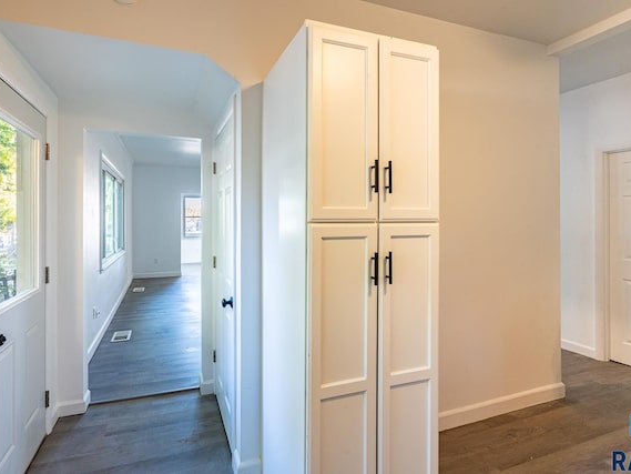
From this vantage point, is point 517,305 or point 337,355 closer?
point 337,355

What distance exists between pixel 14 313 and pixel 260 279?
4.21 ft

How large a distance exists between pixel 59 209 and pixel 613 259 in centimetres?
494

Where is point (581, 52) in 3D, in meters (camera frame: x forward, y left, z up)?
(2.91, -2.20, 1.52)

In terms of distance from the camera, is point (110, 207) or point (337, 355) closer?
point (337, 355)

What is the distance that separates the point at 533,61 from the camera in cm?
272

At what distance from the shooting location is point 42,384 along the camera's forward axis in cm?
236

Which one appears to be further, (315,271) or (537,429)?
(537,429)

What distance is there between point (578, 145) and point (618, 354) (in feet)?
7.11

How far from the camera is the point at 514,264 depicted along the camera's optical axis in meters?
2.66

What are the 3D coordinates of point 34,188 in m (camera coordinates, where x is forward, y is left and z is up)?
(2.22, 1.71, 0.30)

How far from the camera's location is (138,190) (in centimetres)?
830

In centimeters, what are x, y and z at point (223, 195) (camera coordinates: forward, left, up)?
(266, 68, 30)

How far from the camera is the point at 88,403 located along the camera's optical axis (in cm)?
278

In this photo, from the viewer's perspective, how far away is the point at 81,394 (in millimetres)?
2691

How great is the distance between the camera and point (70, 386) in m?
2.65

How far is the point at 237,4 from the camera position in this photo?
195 cm

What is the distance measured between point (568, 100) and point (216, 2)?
380cm

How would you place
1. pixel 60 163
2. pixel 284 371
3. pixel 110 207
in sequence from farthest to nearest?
pixel 110 207, pixel 60 163, pixel 284 371

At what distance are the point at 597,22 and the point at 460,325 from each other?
2.26 metres

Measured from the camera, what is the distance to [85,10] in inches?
67.5

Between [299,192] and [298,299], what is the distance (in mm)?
424

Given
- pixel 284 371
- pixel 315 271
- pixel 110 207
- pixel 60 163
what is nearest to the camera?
pixel 315 271
